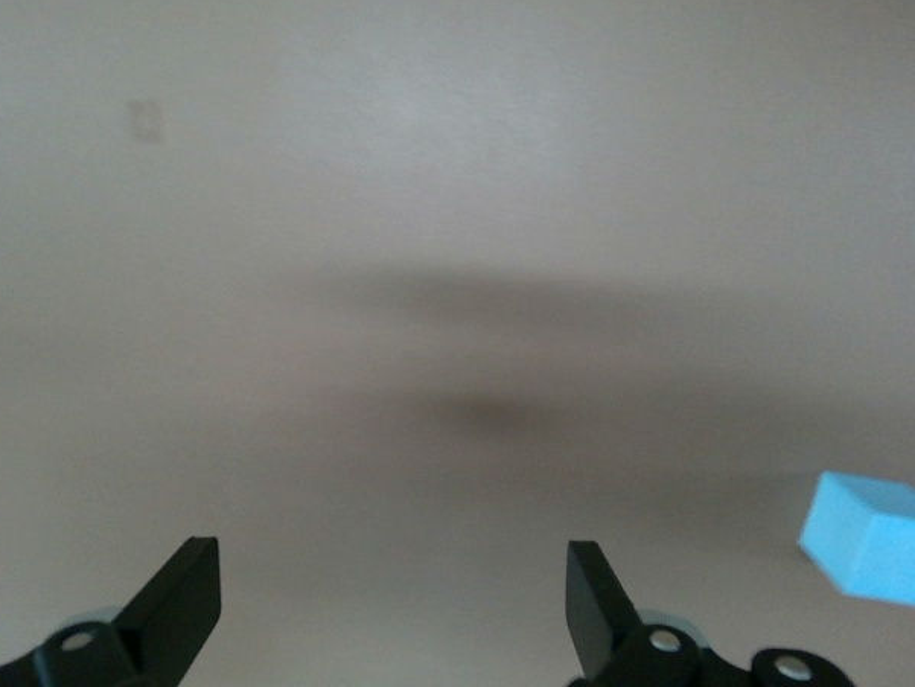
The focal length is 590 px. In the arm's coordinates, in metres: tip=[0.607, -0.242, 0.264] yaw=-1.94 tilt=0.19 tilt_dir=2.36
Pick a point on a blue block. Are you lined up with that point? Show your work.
Blue block: pixel (859, 530)
Going straight down, the gripper lands at: (445, 320)
Error right in the picture ≈ 0.276 m
Error up in the picture ≈ -0.133 m
Picture right, in the arm's axes = (cos(yaw), sin(yaw)) = (cos(-1.94), sin(-1.94)) = (-0.361, -0.933)
Picture up, in the arm's axes = (-sin(yaw), cos(yaw)) = (0.933, -0.361)
Move = error right · picture right + error up · picture up = 0.276 · (-0.361, -0.933) + (-0.133) · (0.933, -0.361) = (-0.224, -0.209) m
New position = tip + move = (0.607, -0.242) + (-0.224, -0.209) = (0.383, -0.451) m
Length of the move = √((-0.224)² + (-0.209)²) = 0.306 m
Lined up (within 0.02 m)? 0.306 ≥ 0.02, so no
